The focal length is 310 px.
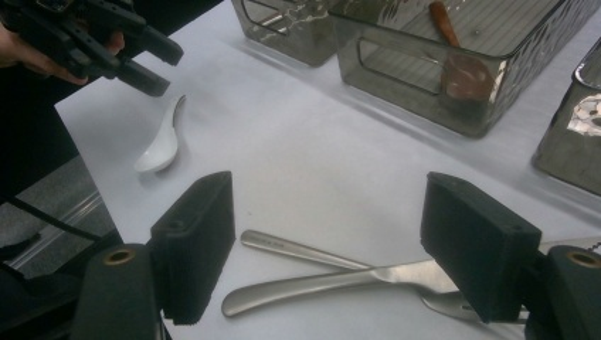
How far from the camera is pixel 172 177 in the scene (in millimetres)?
303

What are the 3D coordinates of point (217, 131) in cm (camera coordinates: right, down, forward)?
(-8.8, -4.2, 32.8)

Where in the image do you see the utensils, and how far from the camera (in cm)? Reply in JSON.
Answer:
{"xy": [318, 279], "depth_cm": 20.2}

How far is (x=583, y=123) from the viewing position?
6.84 inches

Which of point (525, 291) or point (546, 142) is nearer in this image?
point (525, 291)

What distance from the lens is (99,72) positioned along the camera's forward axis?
0.261 metres

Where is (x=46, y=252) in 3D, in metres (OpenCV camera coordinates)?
(-0.914, 0.297, 1.100)

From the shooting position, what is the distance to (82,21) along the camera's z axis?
28.2 cm

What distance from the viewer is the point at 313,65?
0.350 meters

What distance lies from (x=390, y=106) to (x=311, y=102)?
0.263 ft

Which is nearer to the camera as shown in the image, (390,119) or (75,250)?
(390,119)

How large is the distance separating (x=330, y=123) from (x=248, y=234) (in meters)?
0.128

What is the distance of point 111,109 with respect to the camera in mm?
403

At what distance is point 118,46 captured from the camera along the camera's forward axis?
0.307 meters

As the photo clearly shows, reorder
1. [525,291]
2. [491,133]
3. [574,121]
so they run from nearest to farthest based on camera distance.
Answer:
[525,291] → [574,121] → [491,133]

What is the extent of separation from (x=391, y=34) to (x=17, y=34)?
0.945 feet

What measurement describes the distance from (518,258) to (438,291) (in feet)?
0.413

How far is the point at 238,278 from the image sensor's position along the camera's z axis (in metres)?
0.225
